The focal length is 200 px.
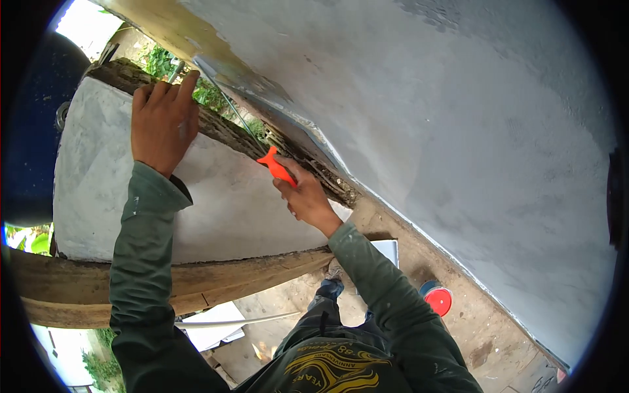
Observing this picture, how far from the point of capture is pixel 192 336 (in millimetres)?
1122

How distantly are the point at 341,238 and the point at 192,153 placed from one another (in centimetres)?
28.3

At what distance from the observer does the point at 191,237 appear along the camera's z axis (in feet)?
1.214

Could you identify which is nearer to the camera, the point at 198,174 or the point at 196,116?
the point at 196,116

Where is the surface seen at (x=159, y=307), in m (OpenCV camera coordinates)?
(-0.231, 0.164, 0.203)

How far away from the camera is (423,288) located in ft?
3.290

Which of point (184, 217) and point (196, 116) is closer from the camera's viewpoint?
point (196, 116)

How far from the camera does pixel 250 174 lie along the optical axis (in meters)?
0.421

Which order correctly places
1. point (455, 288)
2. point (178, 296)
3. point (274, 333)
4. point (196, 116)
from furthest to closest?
point (274, 333) > point (455, 288) > point (178, 296) > point (196, 116)

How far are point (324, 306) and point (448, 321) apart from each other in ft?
2.927

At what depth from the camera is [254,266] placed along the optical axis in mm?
577

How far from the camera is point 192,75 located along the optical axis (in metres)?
0.188

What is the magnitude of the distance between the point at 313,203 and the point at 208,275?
313 millimetres

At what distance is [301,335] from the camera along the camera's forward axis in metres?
0.532

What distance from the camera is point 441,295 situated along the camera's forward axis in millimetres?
829

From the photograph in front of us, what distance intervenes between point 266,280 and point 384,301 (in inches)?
16.38

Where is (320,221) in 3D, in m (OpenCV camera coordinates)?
(0.012, 0.038, 0.335)

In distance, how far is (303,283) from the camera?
1314mm

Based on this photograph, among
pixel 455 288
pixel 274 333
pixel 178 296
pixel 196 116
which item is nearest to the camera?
pixel 196 116

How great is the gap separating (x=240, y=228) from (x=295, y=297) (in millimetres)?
1018

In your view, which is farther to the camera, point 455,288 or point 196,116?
point 455,288

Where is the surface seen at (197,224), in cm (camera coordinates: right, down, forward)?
(-24.1, 5.3, 36.8)

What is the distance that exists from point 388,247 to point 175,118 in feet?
3.859
